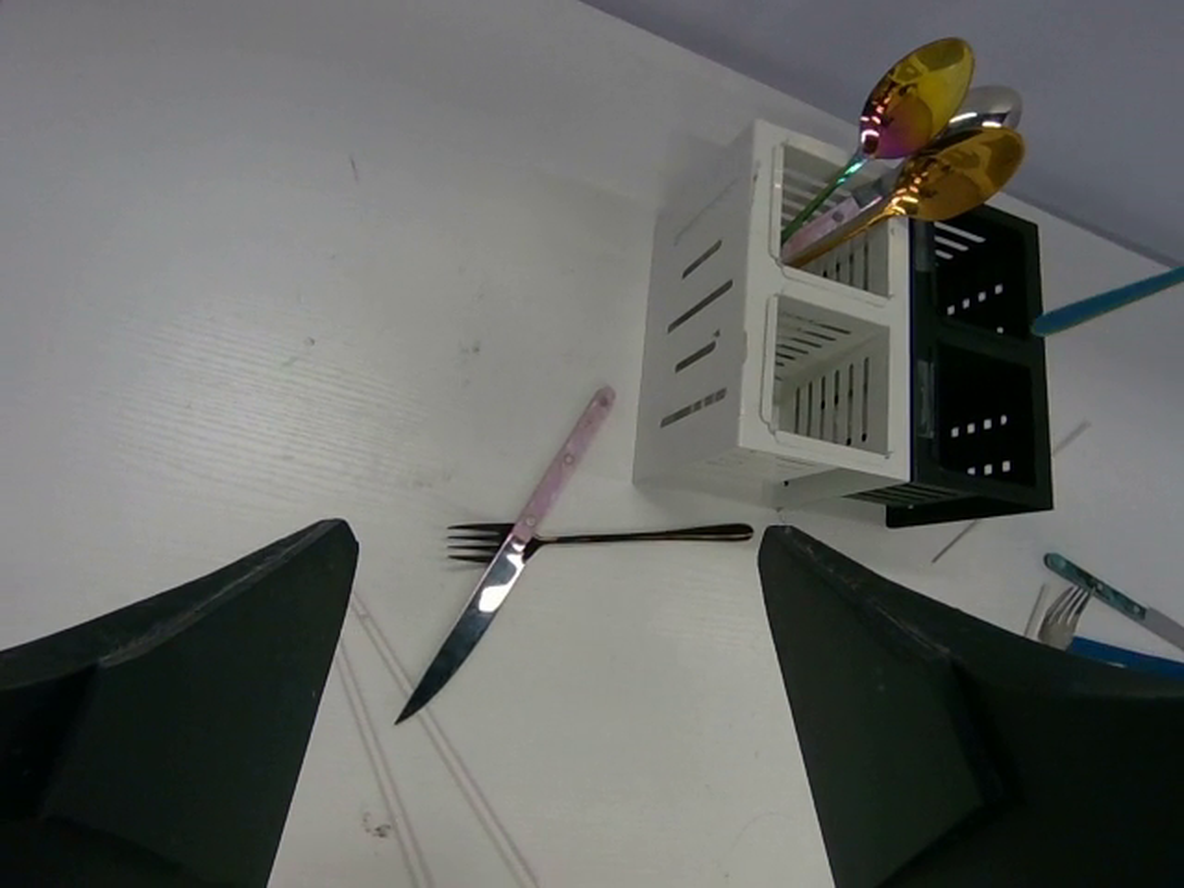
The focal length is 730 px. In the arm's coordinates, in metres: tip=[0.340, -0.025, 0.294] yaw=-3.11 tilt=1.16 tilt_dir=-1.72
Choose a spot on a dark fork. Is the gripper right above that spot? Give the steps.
Dark fork: at (474, 544)
Spot straight below the gripper: (386, 598)
Offset right in the picture ≈ 0.048 m
Offset up in the picture ≈ 0.031 m
Picture right, in the arm's axes = (cos(yaw), sin(yaw)) = (cos(-3.11), sin(-3.11)) = (-1.000, -0.032)
Picture up, in the arm's axes = (-sin(yaw), cos(yaw)) = (0.032, -1.000)
Move = offset right × picture right + offset up × picture up = 0.048 × (-1.000, -0.032) + 0.031 × (0.032, -1.000) = (-0.047, -0.033) m
Goal = tip + move = (0.340, -0.025) + (-0.047, -0.033) = (0.293, -0.058) m
Distance to move = √((-0.047)² + (-0.033)²) = 0.057 m
Lined up (within 0.02 m)? 0.057 ≥ 0.02, so no
